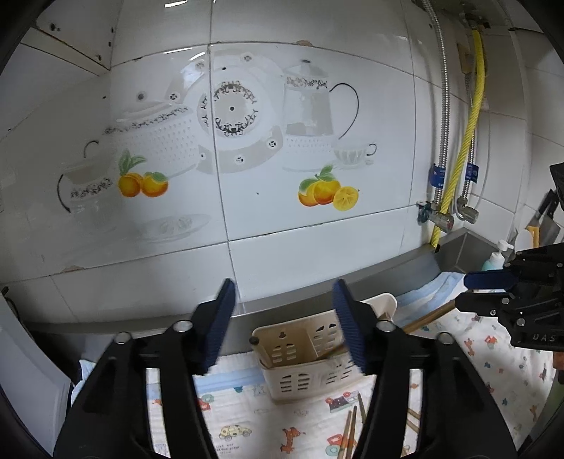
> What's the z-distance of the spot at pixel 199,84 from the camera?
The spot at pixel 199,84 sits about 0.188 m away.
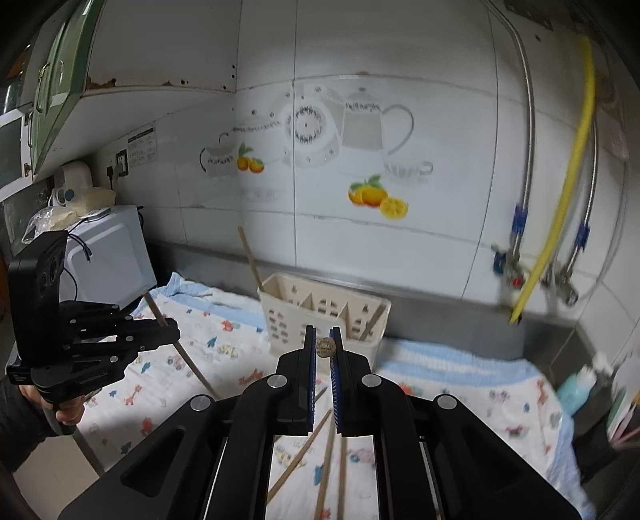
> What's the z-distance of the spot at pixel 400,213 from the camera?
The spot at pixel 400,213 sits about 0.376 m away.
